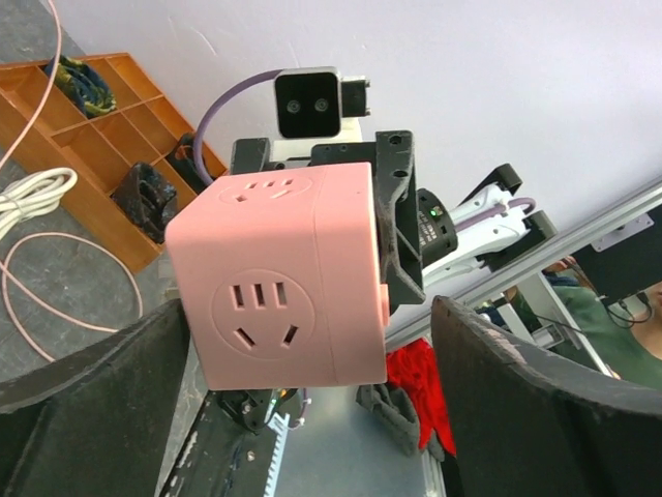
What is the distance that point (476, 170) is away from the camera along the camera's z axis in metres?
0.81

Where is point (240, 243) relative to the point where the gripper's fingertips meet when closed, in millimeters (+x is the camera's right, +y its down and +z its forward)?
(-17, -20, -29)

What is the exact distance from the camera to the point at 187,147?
66.1cm

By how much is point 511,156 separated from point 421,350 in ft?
1.42

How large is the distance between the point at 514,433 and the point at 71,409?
3.24 inches

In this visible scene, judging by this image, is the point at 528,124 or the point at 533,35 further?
the point at 528,124

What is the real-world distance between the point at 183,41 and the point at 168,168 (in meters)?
0.25

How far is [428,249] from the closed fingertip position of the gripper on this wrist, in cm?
18.6

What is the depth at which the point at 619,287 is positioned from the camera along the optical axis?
0.90 m

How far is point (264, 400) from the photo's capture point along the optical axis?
0.58 m

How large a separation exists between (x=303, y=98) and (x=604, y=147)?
702 millimetres

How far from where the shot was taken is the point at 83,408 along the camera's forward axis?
0.255ft

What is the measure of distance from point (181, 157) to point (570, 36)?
63.3cm

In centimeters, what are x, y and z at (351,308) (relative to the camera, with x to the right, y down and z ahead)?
(0.5, 1.7, 12.6)

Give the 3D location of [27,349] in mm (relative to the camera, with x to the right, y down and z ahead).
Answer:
(-259, 86, 368)

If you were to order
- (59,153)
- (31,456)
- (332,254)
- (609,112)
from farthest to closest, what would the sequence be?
1. (609,112)
2. (59,153)
3. (332,254)
4. (31,456)

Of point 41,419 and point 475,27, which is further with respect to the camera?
point 475,27

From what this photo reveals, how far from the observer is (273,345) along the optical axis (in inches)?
5.22

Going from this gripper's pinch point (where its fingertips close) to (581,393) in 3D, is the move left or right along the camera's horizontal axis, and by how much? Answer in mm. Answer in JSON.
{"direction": "right", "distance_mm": 48}

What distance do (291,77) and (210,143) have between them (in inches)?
22.35

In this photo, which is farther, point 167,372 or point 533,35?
point 533,35

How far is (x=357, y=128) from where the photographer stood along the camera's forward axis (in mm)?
301

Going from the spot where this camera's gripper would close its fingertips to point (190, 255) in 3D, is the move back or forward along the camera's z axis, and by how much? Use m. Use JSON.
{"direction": "back", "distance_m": 0.026}

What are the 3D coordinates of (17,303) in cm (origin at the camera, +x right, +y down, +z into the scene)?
(-27.8, 4.9, 38.2)

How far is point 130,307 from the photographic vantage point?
0.49 m

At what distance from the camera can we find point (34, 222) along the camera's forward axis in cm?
44.7

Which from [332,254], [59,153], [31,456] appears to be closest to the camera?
[31,456]
